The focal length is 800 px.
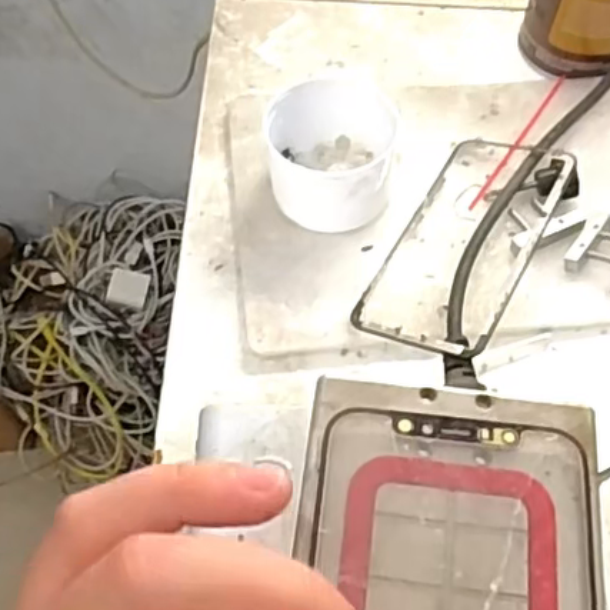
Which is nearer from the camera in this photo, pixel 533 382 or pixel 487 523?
pixel 487 523

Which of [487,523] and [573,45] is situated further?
[573,45]

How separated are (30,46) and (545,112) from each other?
1.895 feet

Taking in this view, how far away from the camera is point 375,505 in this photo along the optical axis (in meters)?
0.200

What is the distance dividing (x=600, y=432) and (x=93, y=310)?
643mm

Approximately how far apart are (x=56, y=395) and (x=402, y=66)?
63.2 cm

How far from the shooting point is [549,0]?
0.448 meters

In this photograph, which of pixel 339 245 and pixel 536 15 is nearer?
pixel 339 245

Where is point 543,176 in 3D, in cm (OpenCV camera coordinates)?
(12.8, -6.9, 42.3)

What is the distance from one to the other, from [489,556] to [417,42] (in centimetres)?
38.1

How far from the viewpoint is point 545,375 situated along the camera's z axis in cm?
38.4

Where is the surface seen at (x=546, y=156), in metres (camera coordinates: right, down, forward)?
(0.130, -0.080, 0.424)

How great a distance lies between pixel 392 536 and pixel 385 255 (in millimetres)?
226

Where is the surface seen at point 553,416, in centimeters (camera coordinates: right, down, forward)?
(6.6, 2.9, 21.1)

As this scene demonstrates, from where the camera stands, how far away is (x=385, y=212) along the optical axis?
419 millimetres

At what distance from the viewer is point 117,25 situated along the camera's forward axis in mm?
773

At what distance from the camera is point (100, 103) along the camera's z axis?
87.0 centimetres

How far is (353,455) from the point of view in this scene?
20.4 centimetres

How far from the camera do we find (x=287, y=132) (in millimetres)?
422

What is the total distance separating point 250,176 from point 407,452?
25.8 cm

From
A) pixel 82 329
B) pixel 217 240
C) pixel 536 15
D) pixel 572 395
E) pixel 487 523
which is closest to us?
pixel 487 523

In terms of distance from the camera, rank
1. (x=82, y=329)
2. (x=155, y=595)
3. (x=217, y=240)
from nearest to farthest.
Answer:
(x=155, y=595) → (x=217, y=240) → (x=82, y=329)

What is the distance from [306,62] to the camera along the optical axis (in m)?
0.485
